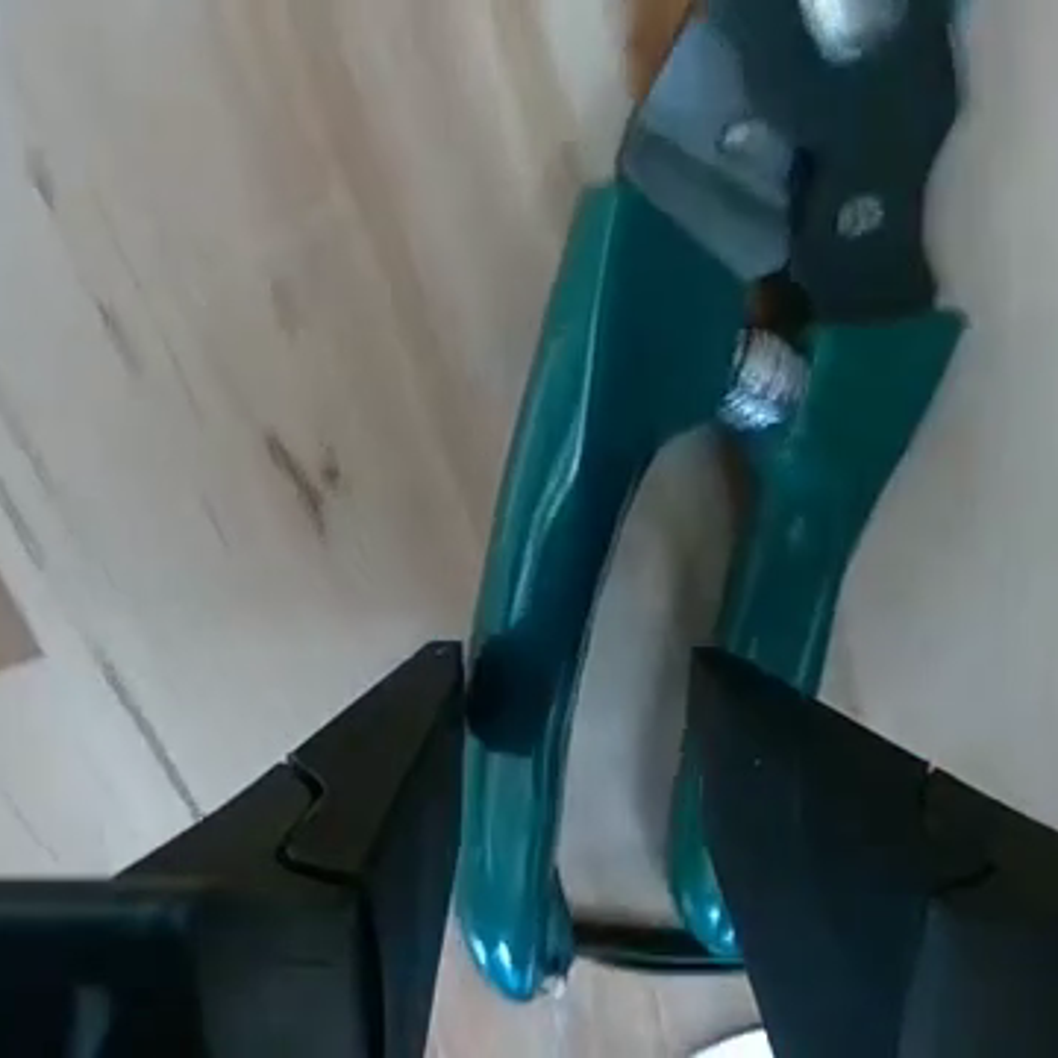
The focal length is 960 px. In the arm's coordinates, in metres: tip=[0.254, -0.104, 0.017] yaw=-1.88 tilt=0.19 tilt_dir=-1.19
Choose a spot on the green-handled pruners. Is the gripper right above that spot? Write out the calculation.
Green-handled pruners: pixel (794, 553)
Spot straight below the gripper: (572, 693)
Offset right in the picture ≈ 0.029 m
Offset up in the picture ≈ 0.015 m
Picture right, in the arm's axes = (cos(yaw), sin(yaw)) = (cos(-1.88), sin(-1.88)) = (-0.304, -0.953)
Picture up, in the arm's axes = (-sin(yaw), cos(yaw)) = (0.953, -0.304)
Move = offset right * picture right + offset up * picture up = 0.029 * (-0.304, -0.953) + 0.015 * (0.953, -0.304) = (0.005, -0.032) m
New position = tip + move = (0.254, -0.104) + (0.005, -0.032) = (0.259, -0.136) m
Length of the move = sqrt(0.005^2 + (-0.032)^2) = 0.032 m
Lined up (within 0.02 m)? 0.032 >= 0.02, so no
